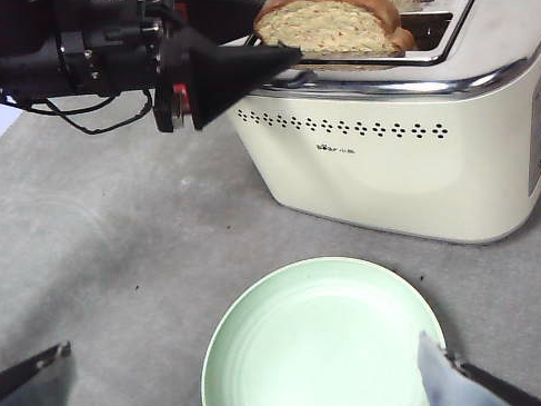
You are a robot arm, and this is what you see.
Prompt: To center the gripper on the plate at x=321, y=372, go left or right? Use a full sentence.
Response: With the gripper as reference, the plate sits to the right.

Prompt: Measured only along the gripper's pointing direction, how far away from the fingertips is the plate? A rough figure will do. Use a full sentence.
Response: The along-axis distance from the fingertips to the plate works out to 242 millimetres.

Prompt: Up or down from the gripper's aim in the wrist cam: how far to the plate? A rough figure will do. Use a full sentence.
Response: In the end effector's frame, the plate's up/down displacement from the approach line is 169 millimetres down.

